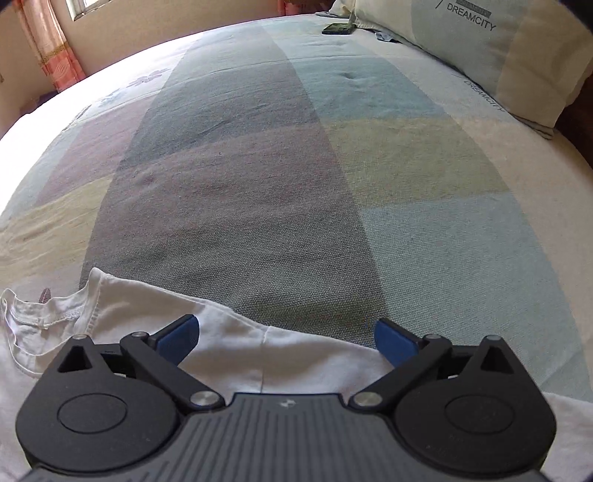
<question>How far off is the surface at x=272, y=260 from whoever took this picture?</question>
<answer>about 18.4 cm</answer>
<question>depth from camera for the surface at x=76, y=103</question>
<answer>about 52.2 cm</answer>
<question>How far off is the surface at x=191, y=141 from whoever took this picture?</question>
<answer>about 27.4 cm</answer>
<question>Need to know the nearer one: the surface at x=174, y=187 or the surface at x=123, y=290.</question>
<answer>the surface at x=123, y=290</answer>
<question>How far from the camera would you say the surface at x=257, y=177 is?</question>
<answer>about 22.8 cm</answer>
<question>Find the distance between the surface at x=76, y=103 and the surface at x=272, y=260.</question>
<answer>about 80.8 cm</answer>
